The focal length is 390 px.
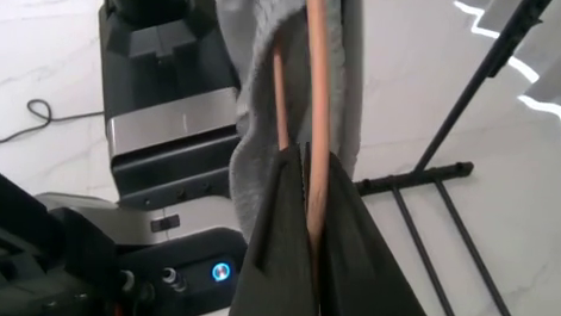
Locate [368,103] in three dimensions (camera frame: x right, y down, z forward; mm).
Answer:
(306, -191, 1359)

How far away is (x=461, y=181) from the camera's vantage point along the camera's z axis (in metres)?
1.197

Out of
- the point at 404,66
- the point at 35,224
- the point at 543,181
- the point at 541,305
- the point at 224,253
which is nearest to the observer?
the point at 35,224

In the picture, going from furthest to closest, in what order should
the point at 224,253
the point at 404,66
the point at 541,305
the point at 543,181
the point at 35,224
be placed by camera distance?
the point at 404,66 → the point at 543,181 → the point at 541,305 → the point at 224,253 → the point at 35,224

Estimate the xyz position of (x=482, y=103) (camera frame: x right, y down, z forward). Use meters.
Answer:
(0.716, -0.194, 1.379)

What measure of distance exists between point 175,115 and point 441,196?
38.73 inches

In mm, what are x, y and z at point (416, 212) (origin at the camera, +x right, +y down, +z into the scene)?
(396, 160, 1133)

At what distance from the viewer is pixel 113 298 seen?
272 mm

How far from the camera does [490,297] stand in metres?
1.005

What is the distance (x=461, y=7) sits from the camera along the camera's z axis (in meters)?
1.667

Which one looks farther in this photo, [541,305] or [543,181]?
[543,181]

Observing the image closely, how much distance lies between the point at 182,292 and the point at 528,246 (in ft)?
3.612

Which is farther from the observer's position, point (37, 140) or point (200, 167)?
point (37, 140)

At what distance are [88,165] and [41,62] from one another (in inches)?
20.18

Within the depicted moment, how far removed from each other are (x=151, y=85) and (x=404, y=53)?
4.238 ft

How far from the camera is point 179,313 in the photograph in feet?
1.034

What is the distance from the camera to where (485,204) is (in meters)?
1.157

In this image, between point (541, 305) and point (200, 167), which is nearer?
point (200, 167)

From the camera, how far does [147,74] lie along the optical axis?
426 mm

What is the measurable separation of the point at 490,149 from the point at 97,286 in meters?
1.308

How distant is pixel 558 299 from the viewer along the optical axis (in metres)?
1.010

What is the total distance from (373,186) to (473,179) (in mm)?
334

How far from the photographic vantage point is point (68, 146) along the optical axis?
1.153 meters
